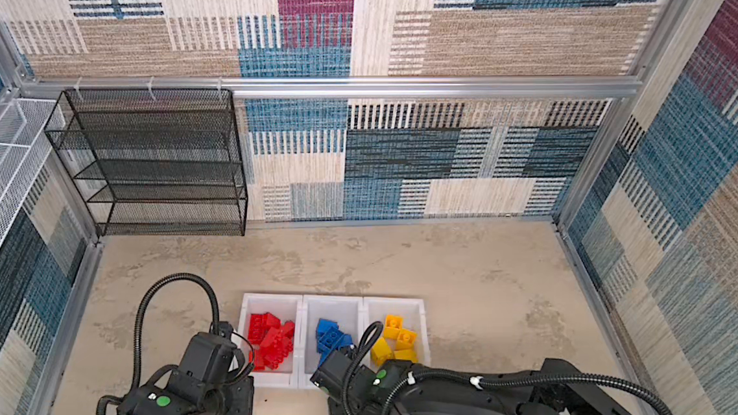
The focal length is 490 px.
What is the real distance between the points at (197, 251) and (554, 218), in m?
0.903
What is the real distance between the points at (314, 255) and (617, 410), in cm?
75.3
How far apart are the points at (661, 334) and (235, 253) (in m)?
0.896
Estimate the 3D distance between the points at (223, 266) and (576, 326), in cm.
78.4
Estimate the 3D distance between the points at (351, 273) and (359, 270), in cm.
2.6
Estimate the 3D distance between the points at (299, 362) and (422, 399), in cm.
34.2
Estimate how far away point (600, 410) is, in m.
0.493
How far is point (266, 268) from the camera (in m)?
1.146
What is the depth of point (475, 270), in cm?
113.5
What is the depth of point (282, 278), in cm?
113.0
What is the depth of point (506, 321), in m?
1.041
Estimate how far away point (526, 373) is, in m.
0.528
